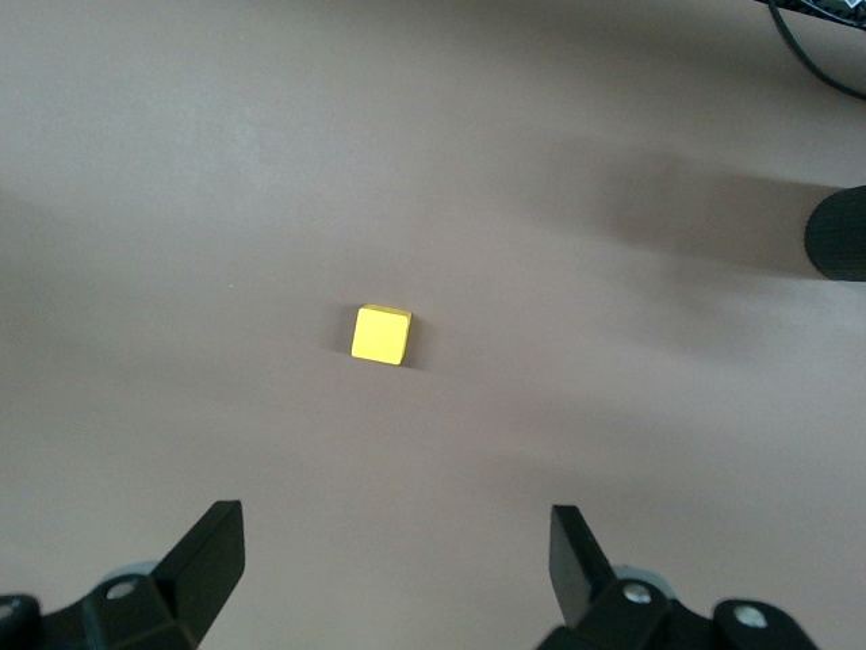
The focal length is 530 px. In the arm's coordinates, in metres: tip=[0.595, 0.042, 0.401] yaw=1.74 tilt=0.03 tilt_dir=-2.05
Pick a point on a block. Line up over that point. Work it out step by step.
Block: pixel (383, 325)
Where the gripper would land: (433, 346)
Offset right in the image ≈ -0.047 m
Offset up in the image ≈ 0.027 m
Image right, in the arm's axes = (cos(yaw), sin(yaw)) = (cos(1.74), sin(1.74)) = (-0.168, 0.986)
Image up, in the arm's axes = (-sin(yaw), cos(yaw)) = (-0.986, -0.168)
Move = offset right × image right + offset up × image up = -0.047 × (-0.168, 0.986) + 0.027 × (-0.986, -0.168) = (-0.019, -0.051) m
Goal = tip + move = (0.595, 0.042) + (-0.019, -0.051) = (0.576, -0.009) m
Distance to move = √((-0.019)² + (-0.051)²) = 0.054 m
Already lined up (within 0.02 m)? 0.054 ≥ 0.02, so no
